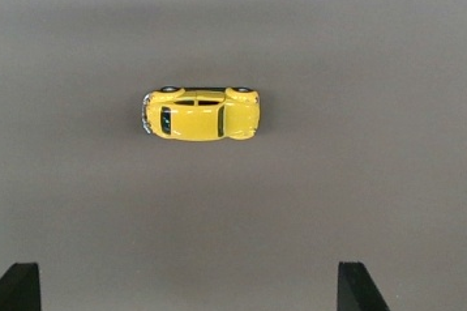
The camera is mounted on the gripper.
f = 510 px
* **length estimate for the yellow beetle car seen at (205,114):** 0.106 metres
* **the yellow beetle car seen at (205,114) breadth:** 0.048 metres
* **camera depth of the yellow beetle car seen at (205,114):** 0.448 metres
